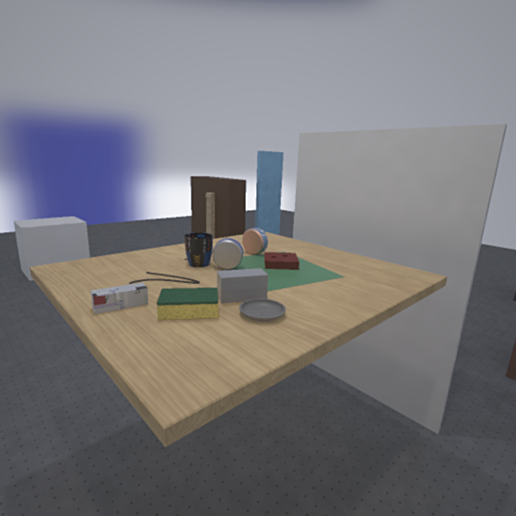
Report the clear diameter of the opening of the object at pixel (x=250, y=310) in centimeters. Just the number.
8.5
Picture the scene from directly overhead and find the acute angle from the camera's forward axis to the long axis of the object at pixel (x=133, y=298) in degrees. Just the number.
58
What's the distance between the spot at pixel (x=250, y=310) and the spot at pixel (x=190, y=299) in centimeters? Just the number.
12.3
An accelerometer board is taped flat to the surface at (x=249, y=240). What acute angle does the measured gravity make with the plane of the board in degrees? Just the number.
0
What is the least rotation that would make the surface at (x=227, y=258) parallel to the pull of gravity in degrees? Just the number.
0
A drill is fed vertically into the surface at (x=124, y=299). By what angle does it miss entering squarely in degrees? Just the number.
90
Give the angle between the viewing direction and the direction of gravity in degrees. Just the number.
74
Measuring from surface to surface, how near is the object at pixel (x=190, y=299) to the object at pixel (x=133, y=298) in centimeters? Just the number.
2.9
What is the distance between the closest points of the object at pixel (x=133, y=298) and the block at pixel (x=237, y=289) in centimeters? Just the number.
14.8
